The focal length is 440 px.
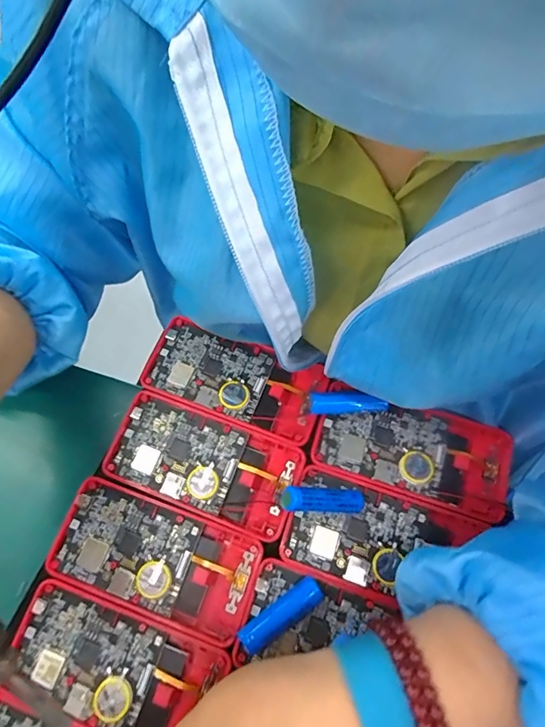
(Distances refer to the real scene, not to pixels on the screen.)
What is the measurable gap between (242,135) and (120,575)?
245 millimetres

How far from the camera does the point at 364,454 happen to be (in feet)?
0.960

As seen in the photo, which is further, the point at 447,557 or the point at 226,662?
the point at 226,662

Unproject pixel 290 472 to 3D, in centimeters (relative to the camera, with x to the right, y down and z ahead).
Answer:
(1.1, 7.2, 29.0)

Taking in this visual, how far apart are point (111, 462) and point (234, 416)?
0.087 metres

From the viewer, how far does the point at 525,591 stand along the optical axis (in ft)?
0.559

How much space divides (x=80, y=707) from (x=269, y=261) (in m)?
0.260

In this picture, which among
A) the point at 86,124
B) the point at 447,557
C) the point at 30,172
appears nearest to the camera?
the point at 447,557

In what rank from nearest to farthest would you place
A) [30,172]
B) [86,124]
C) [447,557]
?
[447,557] → [86,124] → [30,172]

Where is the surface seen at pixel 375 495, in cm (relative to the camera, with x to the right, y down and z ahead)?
(6.5, 8.5, 28.3)

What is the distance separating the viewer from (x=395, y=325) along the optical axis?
0.759 ft

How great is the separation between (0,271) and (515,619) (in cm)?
29.4

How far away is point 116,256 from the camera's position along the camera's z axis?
325 millimetres

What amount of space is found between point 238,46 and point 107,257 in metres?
0.193

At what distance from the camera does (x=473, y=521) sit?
28.1 cm

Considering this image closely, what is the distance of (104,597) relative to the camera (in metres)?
0.252

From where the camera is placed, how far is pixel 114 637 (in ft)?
0.807

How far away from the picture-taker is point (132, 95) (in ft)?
0.667

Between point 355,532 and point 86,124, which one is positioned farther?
point 355,532

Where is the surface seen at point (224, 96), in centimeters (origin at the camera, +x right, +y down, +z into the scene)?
(-1.9, -10.4, 17.6)

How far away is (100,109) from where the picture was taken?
0.227m

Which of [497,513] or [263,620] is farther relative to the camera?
[497,513]

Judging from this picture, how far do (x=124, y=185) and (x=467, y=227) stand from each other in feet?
0.646
